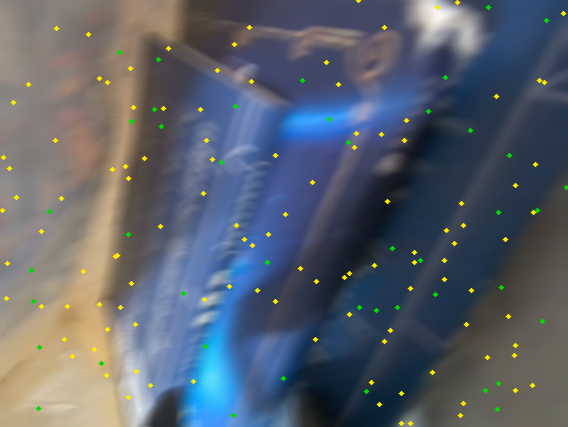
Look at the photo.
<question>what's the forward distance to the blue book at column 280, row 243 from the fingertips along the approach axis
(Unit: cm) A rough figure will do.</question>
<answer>2 centimeters.</answer>
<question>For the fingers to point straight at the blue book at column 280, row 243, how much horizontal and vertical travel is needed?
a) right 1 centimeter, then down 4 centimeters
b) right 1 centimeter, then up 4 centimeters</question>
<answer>b</answer>
